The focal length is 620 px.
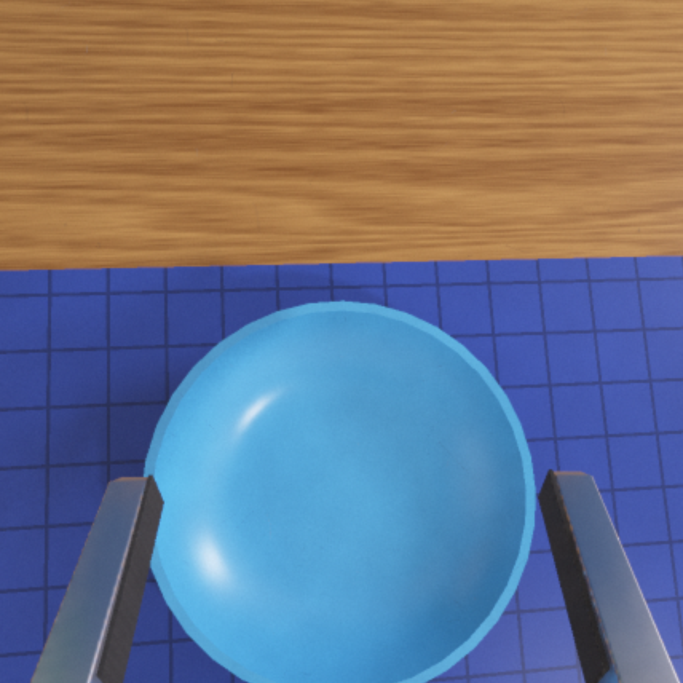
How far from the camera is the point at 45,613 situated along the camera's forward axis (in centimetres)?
19.1

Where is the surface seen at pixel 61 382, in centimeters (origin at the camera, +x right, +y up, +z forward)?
(-9.3, -1.4, 20.5)

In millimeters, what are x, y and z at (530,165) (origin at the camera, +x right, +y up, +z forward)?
(72, 66, 236)

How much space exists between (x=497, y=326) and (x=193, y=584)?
0.437 ft

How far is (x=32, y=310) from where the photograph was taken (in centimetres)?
20.9

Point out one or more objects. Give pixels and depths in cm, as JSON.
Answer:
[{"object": "bowl", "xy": [340, 501], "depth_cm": 20.1}]

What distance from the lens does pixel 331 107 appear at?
0.234 m

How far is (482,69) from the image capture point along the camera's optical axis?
0.795 ft

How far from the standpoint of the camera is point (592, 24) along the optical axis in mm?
251

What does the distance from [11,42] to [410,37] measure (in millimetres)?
145

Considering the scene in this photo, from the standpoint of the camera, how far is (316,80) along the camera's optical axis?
0.235m

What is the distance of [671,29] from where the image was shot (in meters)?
0.253

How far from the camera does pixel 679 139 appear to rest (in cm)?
24.4
